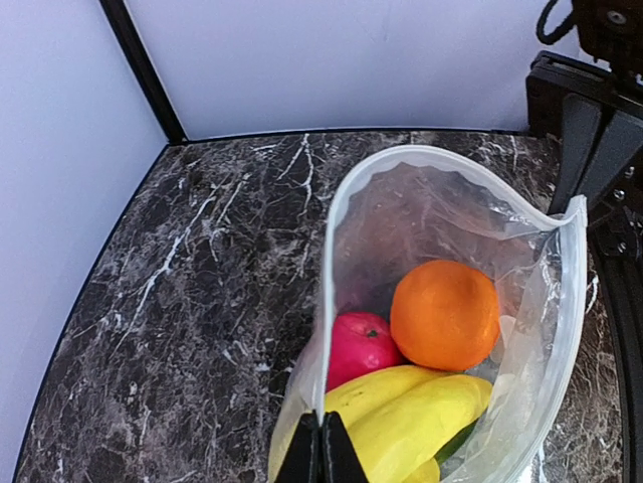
How far is the point at [39, 49] from the point at [55, 243] (inches)? Answer in a sentence. The distance of the point at [39, 49] from the point at [55, 243] is about 11.9 inches.
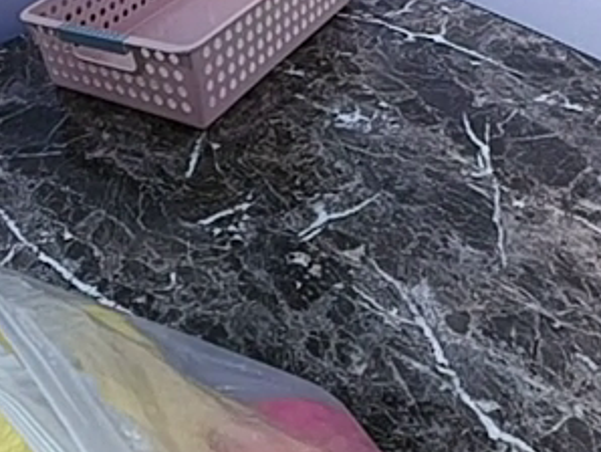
How far is the point at [49, 190] from the point at [168, 309] (inches)? Answer in a sentence. The distance of the point at [49, 190] from the point at [168, 309] is about 6.6 inches.
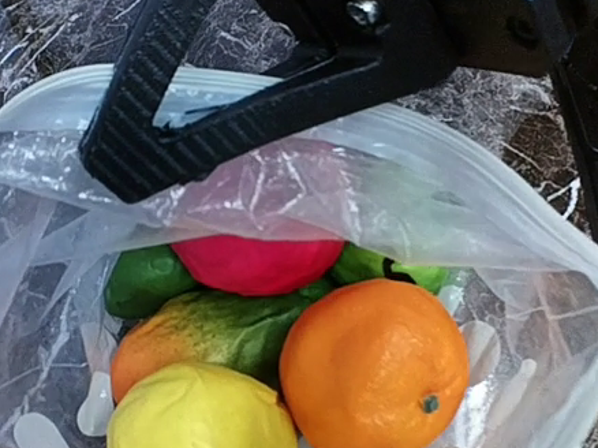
How far is the point at [314, 221] from the point at [320, 88] (inches)? Answer in a sentence. The distance of the point at [314, 221] from the point at [320, 88] is about 1.4 inches.
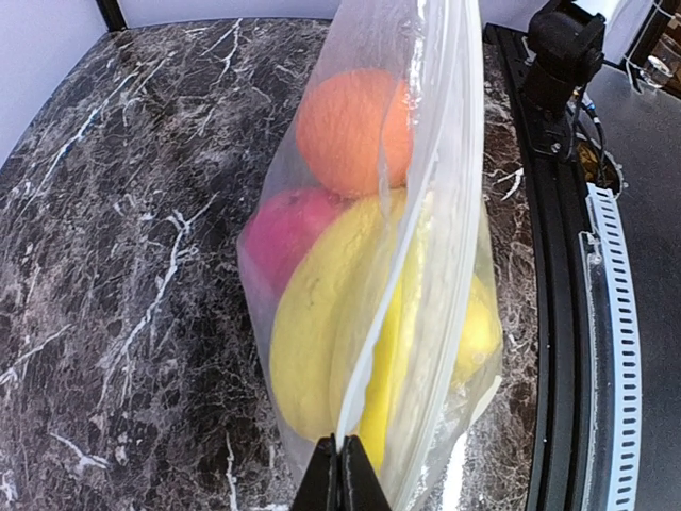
How far is the point at [508, 422] from the point at [376, 494] (inches)? Answer in a sentence. The distance of the point at [508, 422] from the point at [376, 494] is about 9.4 inches.
